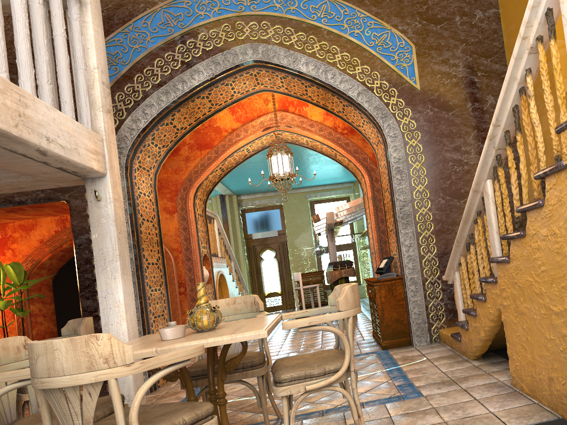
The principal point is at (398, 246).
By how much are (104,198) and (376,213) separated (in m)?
6.16

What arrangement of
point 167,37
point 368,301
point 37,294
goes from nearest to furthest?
point 167,37, point 37,294, point 368,301

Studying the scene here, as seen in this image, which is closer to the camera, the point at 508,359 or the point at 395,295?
the point at 508,359

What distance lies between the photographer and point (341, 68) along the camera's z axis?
22.7ft

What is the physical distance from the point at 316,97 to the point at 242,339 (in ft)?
18.3

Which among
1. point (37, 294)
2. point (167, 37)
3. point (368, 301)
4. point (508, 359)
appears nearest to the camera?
point (508, 359)

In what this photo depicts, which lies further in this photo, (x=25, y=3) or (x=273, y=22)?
(x=273, y=22)

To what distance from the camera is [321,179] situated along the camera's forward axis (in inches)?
647

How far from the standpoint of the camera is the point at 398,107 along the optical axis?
23.1ft

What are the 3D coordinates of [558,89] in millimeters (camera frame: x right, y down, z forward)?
(1020, -1010, 3035)

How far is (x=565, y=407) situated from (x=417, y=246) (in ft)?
12.6

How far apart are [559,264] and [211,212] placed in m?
9.85

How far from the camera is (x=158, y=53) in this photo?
6559 millimetres

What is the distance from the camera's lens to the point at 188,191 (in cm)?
954

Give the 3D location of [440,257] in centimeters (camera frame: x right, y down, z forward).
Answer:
(65, 17, 704)

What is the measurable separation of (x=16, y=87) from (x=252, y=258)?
47.8 feet

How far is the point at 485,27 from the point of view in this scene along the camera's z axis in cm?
731

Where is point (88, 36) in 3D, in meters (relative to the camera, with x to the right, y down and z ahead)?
(-2.93, -1.97, 4.43)

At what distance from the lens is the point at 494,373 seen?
15.8 feet

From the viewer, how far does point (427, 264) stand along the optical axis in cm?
700

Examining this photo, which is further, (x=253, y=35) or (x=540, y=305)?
(x=253, y=35)

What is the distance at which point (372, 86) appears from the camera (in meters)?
6.99

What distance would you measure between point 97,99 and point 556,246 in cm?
432
